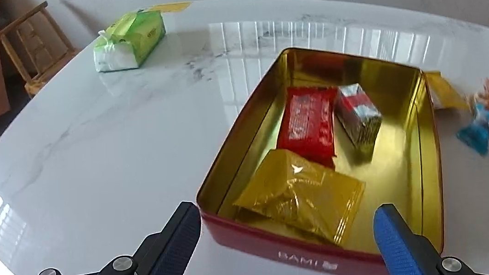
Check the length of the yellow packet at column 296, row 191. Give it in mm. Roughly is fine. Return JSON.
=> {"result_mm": 94}
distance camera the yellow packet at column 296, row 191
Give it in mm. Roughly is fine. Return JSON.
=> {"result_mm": 222}
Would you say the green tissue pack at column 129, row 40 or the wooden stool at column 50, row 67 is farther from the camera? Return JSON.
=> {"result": "wooden stool"}
